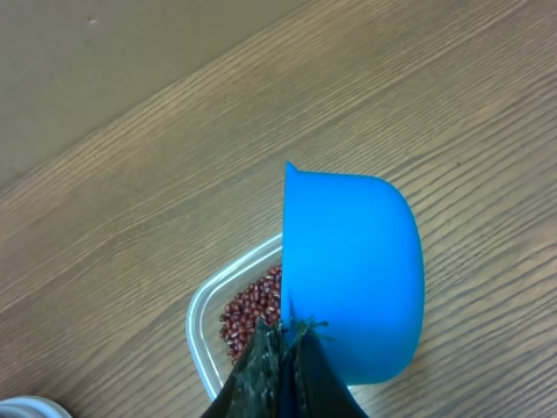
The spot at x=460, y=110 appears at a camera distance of 36.7 cm.
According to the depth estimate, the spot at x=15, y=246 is 44.4 cm from the camera.
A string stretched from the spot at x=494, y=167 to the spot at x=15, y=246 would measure 52.1 cm.
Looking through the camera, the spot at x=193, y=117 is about 44.7 cm away.
